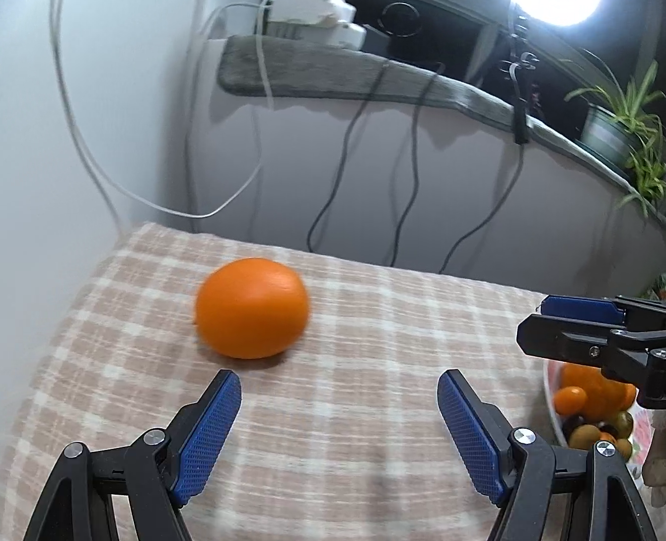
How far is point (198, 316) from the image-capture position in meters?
0.173

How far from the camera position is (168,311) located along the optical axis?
0.213m

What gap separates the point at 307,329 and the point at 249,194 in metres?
0.295

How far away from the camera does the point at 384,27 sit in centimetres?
86.3

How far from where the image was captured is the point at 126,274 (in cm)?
22.8

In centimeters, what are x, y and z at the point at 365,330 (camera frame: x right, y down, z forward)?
(2.6, 4.7, 23.9)

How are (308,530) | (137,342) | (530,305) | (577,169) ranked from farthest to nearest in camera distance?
(577,169) > (530,305) > (137,342) > (308,530)

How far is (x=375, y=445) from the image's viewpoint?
170 millimetres

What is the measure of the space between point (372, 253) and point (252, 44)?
37.7cm

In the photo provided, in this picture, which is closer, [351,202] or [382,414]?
[382,414]

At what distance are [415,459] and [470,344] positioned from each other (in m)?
0.124

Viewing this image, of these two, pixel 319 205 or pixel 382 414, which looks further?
pixel 319 205

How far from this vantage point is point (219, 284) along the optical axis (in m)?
0.174

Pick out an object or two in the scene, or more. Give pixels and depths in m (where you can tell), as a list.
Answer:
- checked tablecloth [345,434]: 0.172 m
- potted plant [617,123]
- loose orange [251,307]: 0.173 m
- grey ledge [345,74]: 0.335 m

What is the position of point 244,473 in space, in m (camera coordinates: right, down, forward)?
(-0.050, 0.111, 0.139)

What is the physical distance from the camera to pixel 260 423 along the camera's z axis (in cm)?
16.6

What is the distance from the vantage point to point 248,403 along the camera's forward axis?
0.175m

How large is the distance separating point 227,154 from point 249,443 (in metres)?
0.383
